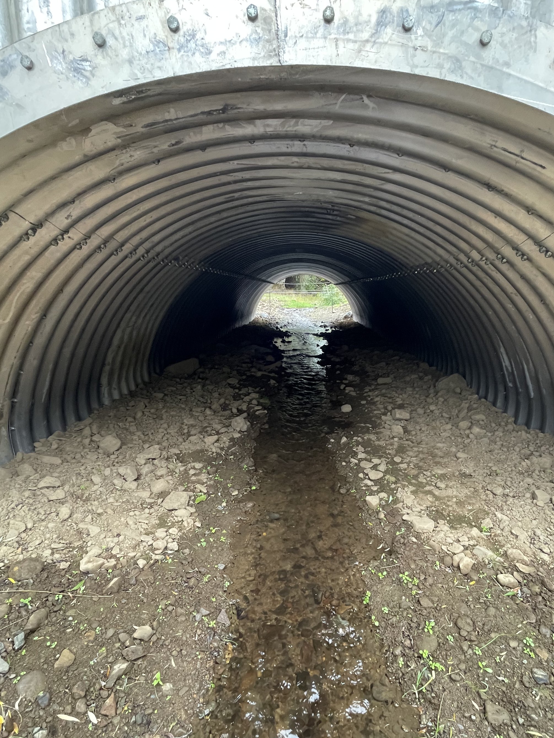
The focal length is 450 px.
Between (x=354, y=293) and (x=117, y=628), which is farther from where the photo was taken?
(x=354, y=293)

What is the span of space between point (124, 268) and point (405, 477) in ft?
13.5

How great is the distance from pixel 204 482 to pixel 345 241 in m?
5.61

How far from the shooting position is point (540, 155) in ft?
10.1

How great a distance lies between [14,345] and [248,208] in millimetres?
3380

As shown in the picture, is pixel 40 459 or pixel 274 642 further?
pixel 40 459

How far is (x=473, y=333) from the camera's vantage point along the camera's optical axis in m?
6.57

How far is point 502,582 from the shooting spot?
3.23m

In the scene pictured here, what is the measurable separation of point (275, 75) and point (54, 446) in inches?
171

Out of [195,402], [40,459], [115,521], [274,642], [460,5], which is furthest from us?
[195,402]

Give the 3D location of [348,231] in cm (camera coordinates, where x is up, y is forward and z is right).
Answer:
(219, 726, 115)

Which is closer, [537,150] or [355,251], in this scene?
[537,150]

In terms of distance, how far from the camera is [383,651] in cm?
280

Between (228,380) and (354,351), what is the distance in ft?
14.2

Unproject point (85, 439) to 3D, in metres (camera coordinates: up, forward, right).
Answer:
(-0.86, 5.41, -2.29)

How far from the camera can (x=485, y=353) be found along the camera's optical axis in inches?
251

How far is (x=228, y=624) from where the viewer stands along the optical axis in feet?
9.95

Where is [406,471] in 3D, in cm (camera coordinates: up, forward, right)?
(-117, 499, 147)

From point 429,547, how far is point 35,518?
3462 millimetres

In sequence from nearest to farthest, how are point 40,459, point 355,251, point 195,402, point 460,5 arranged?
point 460,5, point 40,459, point 195,402, point 355,251

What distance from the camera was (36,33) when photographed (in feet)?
8.17

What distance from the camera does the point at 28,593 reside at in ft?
10.6

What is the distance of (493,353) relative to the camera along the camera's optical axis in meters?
6.09
